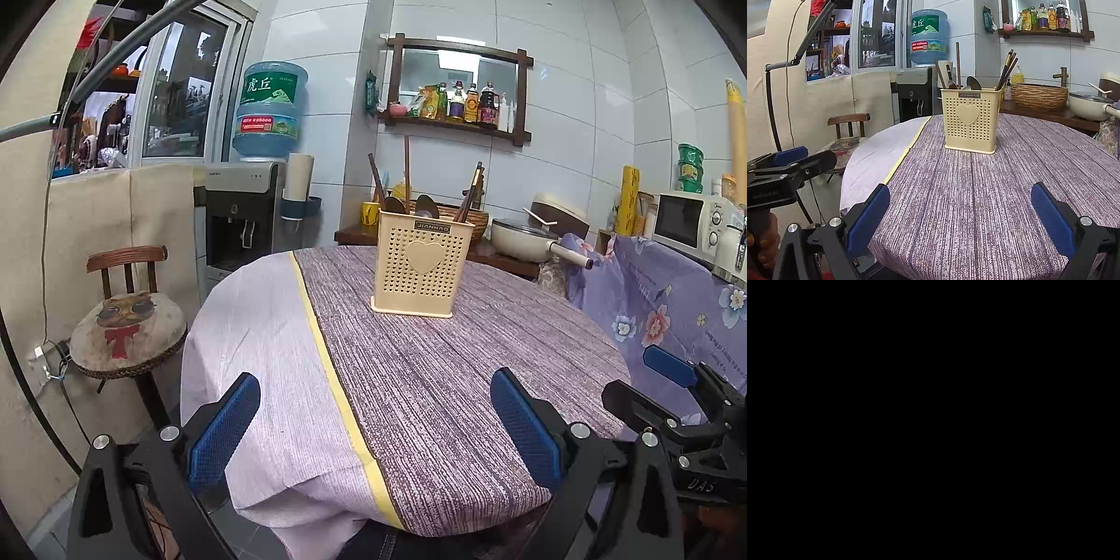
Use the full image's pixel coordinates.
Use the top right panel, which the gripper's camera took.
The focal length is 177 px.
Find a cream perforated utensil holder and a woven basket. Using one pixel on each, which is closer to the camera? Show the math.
Cream perforated utensil holder: at (971, 122), depth ~ 41.2 cm
Woven basket: at (1040, 96), depth ~ 87.2 cm
Comparison: 41.2 < 87.2
Answer: cream perforated utensil holder
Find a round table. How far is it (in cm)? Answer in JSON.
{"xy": [988, 192], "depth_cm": 28.1}
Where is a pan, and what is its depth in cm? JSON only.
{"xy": [1091, 106], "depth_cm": 67.9}
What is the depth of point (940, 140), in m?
0.51
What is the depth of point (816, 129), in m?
0.75
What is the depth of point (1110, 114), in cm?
60.2
